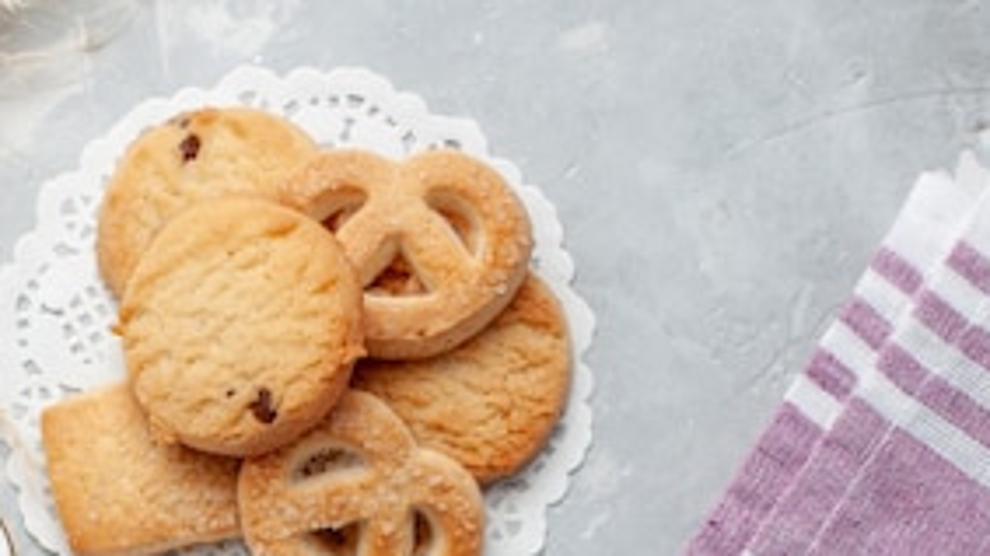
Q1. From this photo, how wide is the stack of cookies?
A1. 11.7 cm.

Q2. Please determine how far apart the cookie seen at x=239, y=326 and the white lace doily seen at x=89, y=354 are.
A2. 5.1 cm.

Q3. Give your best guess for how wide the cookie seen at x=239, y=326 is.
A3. 5.3 cm.

